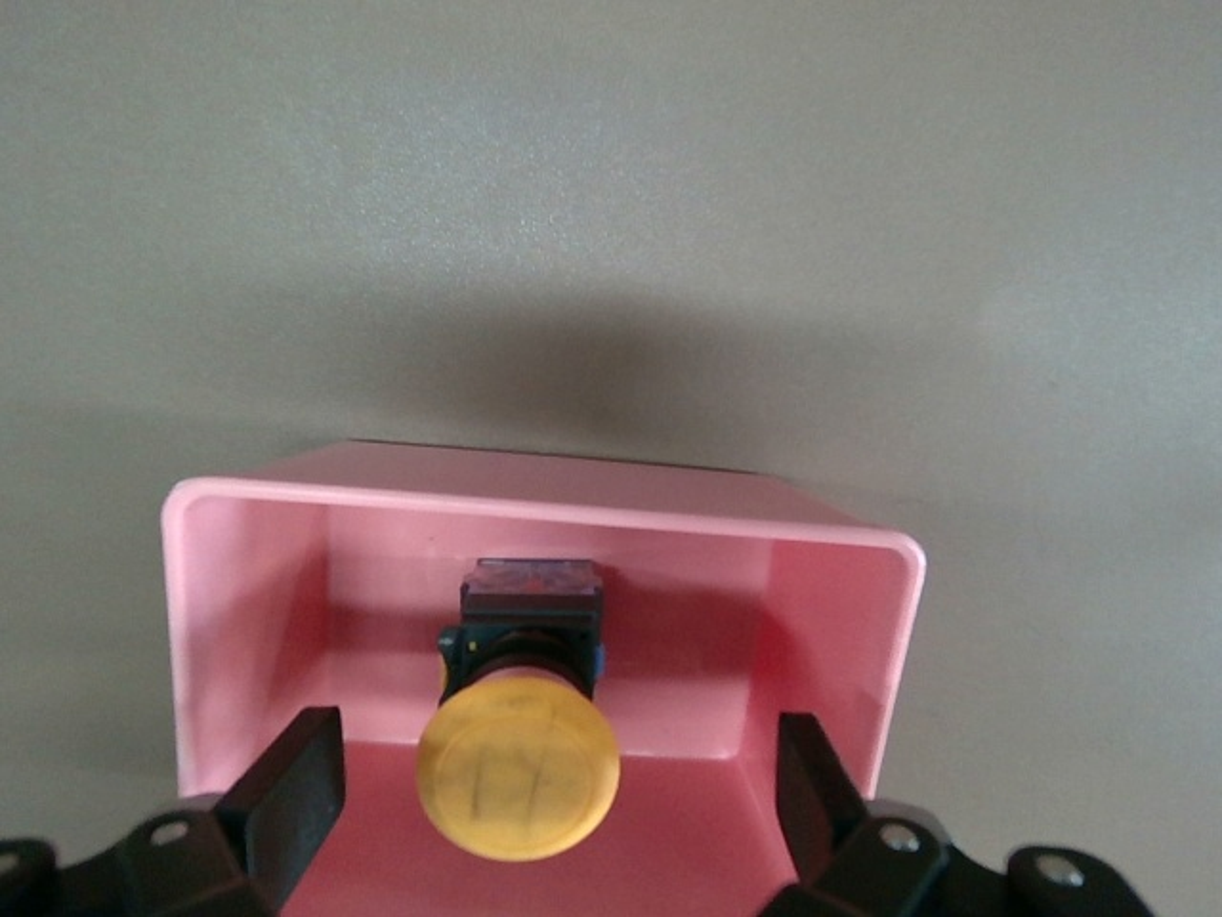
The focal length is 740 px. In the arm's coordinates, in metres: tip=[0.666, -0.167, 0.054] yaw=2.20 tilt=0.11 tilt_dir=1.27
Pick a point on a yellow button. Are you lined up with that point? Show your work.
Yellow button: at (516, 772)
Where the gripper would land: (567, 730)
Error right in the image ≈ -0.009 m
Error up in the image ≈ 0.009 m, after correcting for the viewing angle (in raw pixels, the point is below the landing spot)
Image right, in the arm's axes = (cos(yaw), sin(yaw)) = (cos(2.20), sin(2.20)) = (-0.589, 0.808)
Image up, in the arm's axes = (-sin(yaw), cos(yaw)) = (-0.808, -0.589)
Move = error right * image right + error up * image up = -0.009 * (-0.589, 0.808) + 0.009 * (-0.808, -0.589) = (-0.002, -0.013) m
Goal = tip + move = (0.666, -0.167) + (-0.002, -0.013) = (0.664, -0.180) m
Distance to move = sqrt((-0.002)^2 + (-0.013)^2) = 0.013 m
Lined up (within 0.02 m)? 0.013 < 0.02, so yes
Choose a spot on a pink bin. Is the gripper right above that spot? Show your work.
Pink bin: at (535, 505)
Where the gripper would land: (567, 730)
Error right in the image ≈ -0.005 m
Error up in the image ≈ 0.057 m
Image right, in the arm's axes = (cos(yaw), sin(yaw)) = (cos(2.20), sin(2.20)) = (-0.589, 0.808)
Image up, in the arm's axes = (-sin(yaw), cos(yaw)) = (-0.808, -0.589)
Move = error right * image right + error up * image up = -0.005 * (-0.589, 0.808) + 0.057 * (-0.808, -0.589) = (-0.043, -0.038) m
Goal = tip + move = (0.666, -0.167) + (-0.043, -0.038) = (0.623, -0.205) m
Distance to move = sqrt((-0.043)^2 + (-0.038)^2) = 0.057 m
Lined up (within 0.02 m)? 0.057 >= 0.02, so no
